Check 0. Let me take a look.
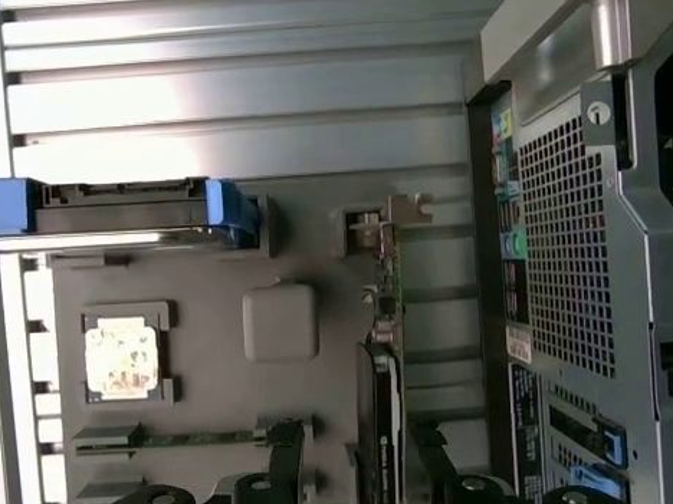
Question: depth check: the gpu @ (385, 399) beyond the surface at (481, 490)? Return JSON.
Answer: {"result": true}

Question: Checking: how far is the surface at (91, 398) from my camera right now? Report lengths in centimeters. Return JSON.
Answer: {"result_cm": 33.9}

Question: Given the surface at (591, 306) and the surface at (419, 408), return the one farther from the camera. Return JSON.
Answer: {"result": "surface at (419, 408)"}

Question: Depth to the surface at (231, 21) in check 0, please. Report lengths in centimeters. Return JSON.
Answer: {"result_cm": 36.5}

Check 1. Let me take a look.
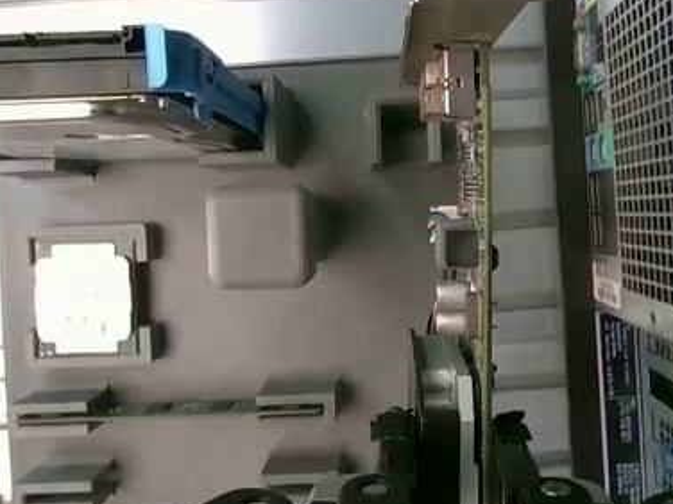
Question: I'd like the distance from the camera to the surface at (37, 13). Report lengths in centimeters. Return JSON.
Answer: {"result_cm": 35.4}

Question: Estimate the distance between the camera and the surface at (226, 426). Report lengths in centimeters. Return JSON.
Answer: {"result_cm": 34.9}

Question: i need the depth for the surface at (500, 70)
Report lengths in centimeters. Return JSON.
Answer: {"result_cm": 33.2}

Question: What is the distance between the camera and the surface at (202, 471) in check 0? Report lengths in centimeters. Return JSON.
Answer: {"result_cm": 35.4}

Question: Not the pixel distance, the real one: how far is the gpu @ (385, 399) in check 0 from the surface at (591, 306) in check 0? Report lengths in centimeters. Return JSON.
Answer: {"result_cm": 10.7}

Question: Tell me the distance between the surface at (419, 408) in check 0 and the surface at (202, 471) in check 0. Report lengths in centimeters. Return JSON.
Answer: {"result_cm": 14.5}

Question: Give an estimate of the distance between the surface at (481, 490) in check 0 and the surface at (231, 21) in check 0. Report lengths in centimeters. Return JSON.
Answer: {"result_cm": 33.9}

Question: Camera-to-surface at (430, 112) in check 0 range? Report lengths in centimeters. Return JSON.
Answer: {"result_cm": 36.7}

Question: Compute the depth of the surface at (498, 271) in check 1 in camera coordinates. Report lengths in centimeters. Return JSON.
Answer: {"result_cm": 33.7}

